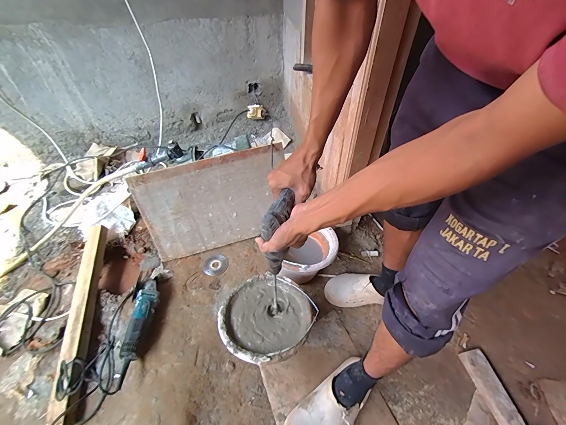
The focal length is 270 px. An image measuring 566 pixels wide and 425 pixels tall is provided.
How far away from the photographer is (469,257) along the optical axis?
1.255ft

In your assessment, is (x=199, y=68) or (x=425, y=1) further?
(x=199, y=68)

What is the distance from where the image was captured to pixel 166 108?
4.507ft

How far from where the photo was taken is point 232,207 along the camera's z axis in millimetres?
1012

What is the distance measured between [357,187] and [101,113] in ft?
4.79

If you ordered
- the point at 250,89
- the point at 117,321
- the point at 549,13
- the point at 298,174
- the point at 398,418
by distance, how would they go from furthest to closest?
the point at 250,89
the point at 117,321
the point at 398,418
the point at 298,174
the point at 549,13

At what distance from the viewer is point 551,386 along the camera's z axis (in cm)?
76.9

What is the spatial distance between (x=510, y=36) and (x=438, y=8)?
2.97 inches

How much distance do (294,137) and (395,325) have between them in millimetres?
1092

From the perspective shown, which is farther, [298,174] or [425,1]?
[298,174]

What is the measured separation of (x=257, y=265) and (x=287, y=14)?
3.576 ft

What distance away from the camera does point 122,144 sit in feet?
4.69

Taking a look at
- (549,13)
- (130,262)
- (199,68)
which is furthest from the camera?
(199,68)

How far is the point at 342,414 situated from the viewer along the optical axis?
0.67 meters

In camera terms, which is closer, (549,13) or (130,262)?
(549,13)

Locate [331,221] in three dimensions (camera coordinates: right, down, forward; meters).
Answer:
(0.074, 0.014, 0.411)

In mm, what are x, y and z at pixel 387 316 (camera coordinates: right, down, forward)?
(212, 212, 545)

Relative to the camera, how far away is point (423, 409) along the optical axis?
73.4cm

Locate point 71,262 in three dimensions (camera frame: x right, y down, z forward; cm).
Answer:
(-83.2, 19.6, 105.6)

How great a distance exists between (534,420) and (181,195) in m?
1.22

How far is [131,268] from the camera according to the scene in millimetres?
1038

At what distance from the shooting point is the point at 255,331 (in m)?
0.74

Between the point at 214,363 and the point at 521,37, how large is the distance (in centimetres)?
91.5
